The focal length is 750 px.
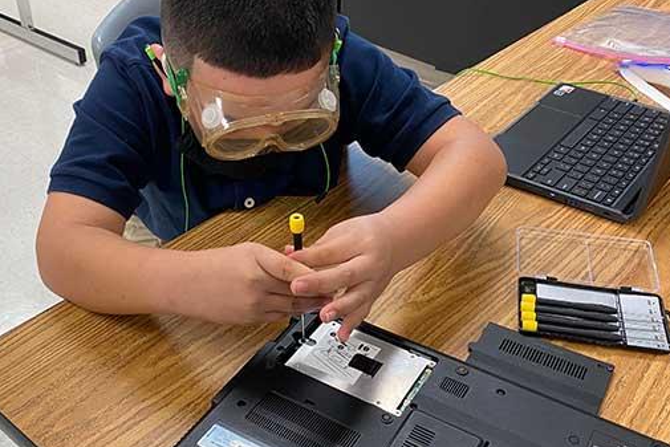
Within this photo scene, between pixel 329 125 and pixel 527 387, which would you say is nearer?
pixel 527 387

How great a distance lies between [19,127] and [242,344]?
2047mm

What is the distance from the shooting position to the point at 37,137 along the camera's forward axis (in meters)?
2.42

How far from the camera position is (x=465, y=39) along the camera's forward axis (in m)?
2.57

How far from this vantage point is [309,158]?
0.97 metres

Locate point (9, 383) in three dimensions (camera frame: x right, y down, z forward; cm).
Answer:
(-30, 15, 68)

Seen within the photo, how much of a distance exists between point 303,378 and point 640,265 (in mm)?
422

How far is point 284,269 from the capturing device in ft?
2.17

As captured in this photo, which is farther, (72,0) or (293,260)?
(72,0)

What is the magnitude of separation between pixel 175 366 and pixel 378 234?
0.76 feet

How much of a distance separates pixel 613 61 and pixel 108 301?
36.5 inches

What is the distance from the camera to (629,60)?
1.25 meters

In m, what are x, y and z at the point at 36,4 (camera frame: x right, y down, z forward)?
(-1.37, -1.01, 3.41)

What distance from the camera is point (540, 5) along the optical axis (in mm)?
2367

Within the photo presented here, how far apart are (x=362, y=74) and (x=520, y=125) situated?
25cm

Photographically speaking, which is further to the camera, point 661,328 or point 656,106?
point 656,106

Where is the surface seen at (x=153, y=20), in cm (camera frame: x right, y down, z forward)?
(-25, -27, 101)

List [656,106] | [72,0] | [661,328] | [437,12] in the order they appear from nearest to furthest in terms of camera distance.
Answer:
[661,328] → [656,106] → [437,12] → [72,0]

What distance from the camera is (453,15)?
101 inches

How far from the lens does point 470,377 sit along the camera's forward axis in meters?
0.66

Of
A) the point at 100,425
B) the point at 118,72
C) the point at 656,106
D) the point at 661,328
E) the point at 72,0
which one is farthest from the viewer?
the point at 72,0

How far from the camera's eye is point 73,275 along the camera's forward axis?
759 mm

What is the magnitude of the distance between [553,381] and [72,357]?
1.47 feet
